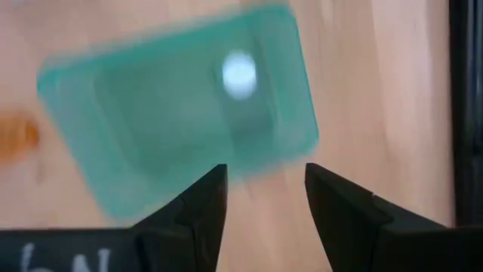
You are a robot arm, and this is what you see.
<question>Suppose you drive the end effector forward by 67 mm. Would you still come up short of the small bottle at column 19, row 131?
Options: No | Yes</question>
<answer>Yes</answer>
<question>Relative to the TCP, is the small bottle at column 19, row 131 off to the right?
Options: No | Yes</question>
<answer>No</answer>
